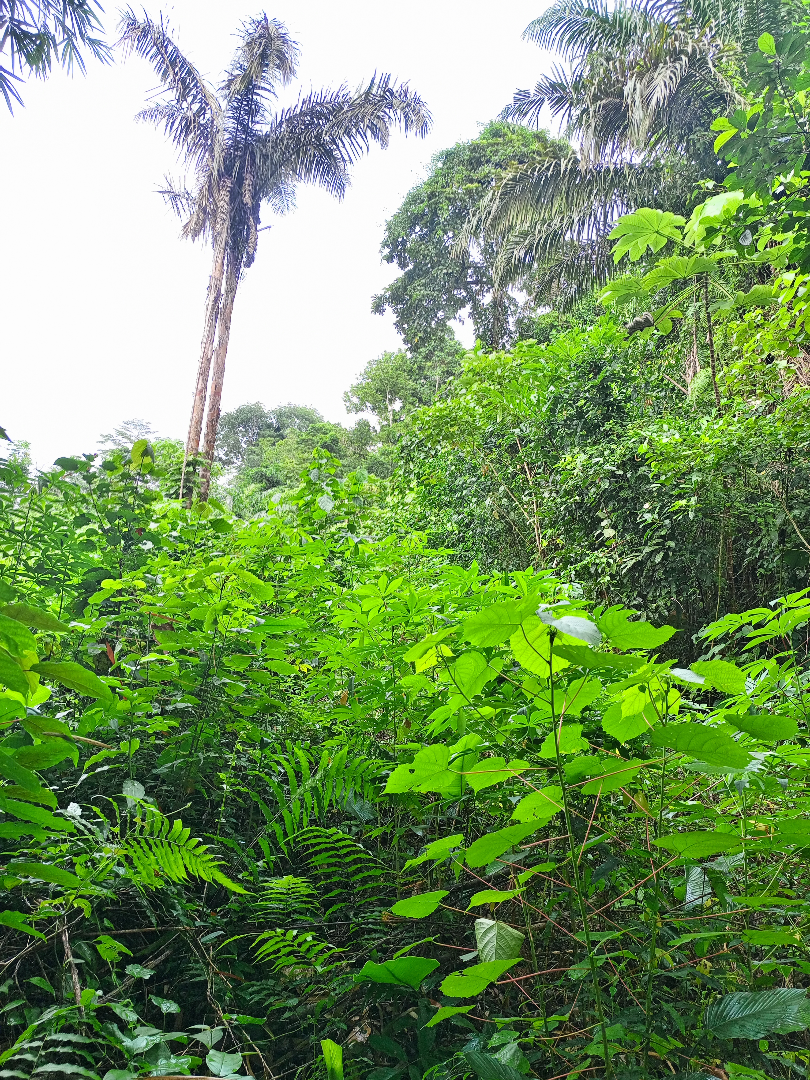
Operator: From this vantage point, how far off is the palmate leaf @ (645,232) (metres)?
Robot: 4.214
